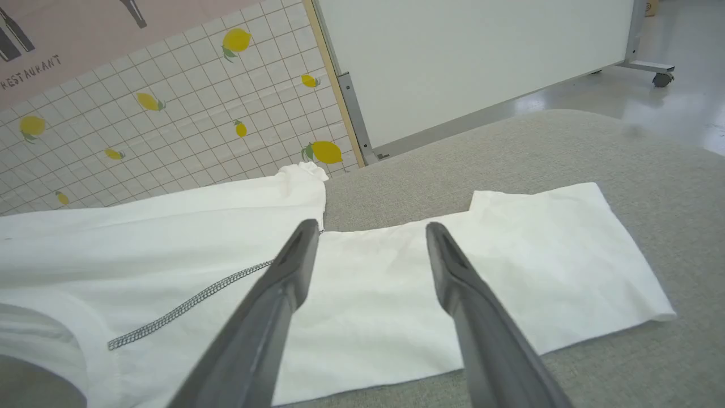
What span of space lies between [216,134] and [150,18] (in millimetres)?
298

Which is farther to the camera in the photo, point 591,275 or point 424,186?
point 424,186

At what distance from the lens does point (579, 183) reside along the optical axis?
0.854 ft

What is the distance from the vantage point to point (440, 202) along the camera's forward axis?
11.12 inches

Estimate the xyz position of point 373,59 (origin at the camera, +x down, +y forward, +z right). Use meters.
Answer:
(-0.478, 0.925, 0.038)

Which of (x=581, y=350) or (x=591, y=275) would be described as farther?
(x=591, y=275)

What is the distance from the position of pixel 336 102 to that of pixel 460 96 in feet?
1.699

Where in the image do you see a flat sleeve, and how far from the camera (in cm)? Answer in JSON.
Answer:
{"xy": [566, 255], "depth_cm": 19.6}

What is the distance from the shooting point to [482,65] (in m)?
0.998

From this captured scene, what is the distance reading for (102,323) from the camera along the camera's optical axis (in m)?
0.210

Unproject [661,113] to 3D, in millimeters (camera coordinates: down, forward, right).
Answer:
(-289, 851, 964)

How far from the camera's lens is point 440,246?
96 millimetres

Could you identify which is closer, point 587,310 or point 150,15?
point 587,310

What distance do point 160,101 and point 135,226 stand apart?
658 millimetres

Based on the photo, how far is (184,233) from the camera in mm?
247

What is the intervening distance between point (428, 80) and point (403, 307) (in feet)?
3.188

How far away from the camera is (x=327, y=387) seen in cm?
16.6

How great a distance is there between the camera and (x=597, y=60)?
105.7cm
